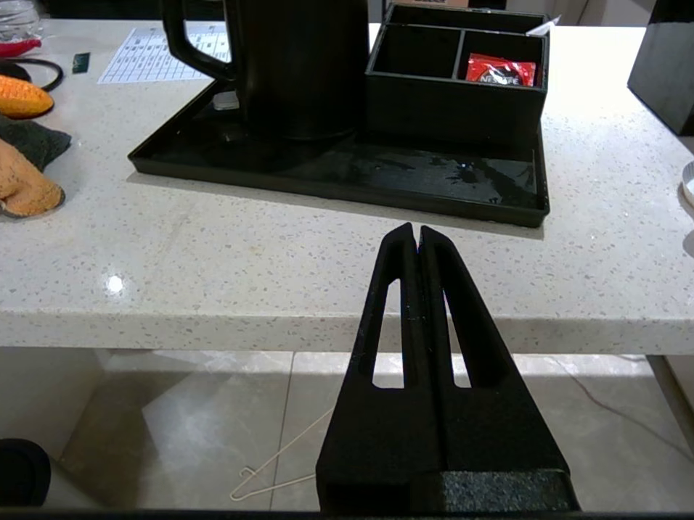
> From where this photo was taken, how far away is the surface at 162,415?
Roughly 129.5 cm
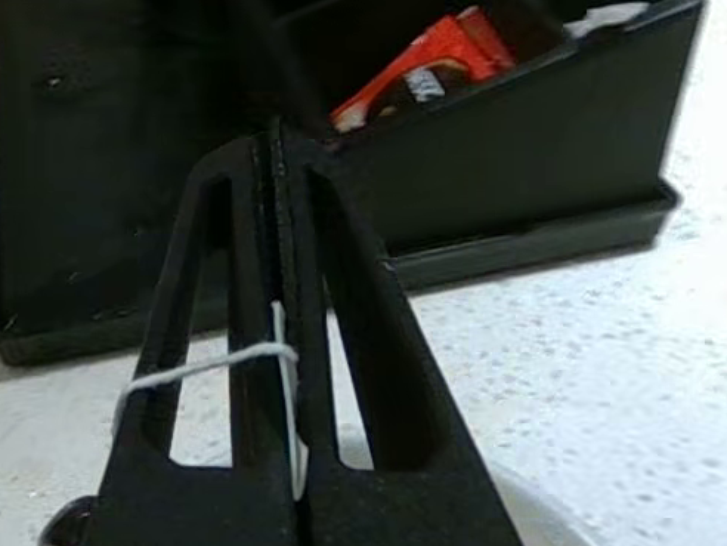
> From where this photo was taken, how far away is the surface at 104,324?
Roughly 30.9 cm
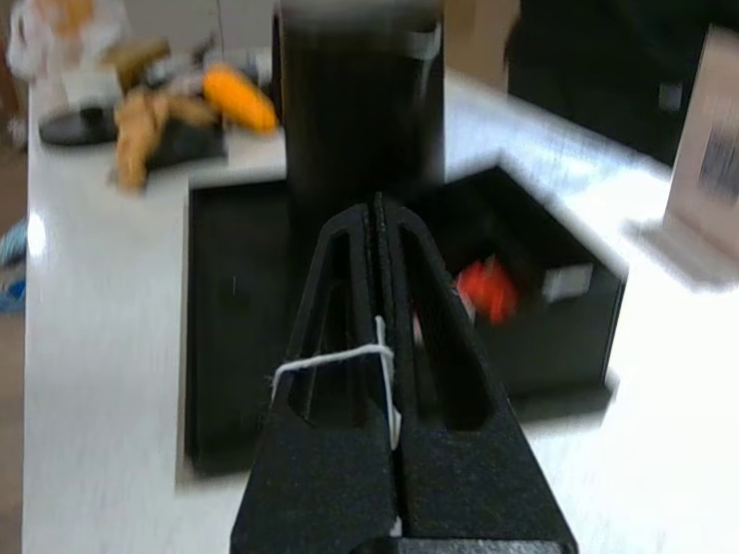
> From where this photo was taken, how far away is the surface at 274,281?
Roughly 50.8 cm
